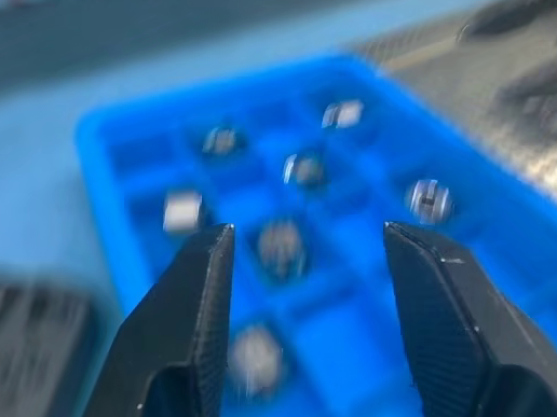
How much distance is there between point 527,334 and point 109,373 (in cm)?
6.2

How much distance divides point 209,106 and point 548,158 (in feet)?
0.920

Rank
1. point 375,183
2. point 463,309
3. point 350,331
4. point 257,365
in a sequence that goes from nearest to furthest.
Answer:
point 463,309, point 257,365, point 350,331, point 375,183

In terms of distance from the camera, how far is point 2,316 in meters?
0.209

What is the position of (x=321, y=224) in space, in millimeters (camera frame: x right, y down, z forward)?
(26, 10, 265)

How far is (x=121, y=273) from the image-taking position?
19.8 centimetres

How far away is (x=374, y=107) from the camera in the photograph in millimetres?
322

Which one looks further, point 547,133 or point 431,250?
point 547,133

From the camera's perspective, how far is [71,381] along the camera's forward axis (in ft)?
0.634

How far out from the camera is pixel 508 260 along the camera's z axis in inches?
10.03

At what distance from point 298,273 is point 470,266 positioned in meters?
0.164

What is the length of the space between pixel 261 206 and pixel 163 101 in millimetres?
100

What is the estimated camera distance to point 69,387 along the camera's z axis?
0.628 ft

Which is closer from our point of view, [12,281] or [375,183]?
[12,281]

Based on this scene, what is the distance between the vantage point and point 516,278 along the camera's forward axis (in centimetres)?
25.1

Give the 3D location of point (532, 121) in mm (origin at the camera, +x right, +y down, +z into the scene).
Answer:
(235, -81, 396)

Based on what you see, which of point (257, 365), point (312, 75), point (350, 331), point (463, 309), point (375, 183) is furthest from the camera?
point (312, 75)

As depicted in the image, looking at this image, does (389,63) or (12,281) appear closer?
(12,281)

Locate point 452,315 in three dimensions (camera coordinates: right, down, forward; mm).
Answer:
(28, 17, 69)

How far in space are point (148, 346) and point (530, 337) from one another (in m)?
0.057

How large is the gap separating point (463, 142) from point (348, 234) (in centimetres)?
9.6

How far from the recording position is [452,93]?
42.8cm

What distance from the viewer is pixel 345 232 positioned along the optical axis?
0.269 metres
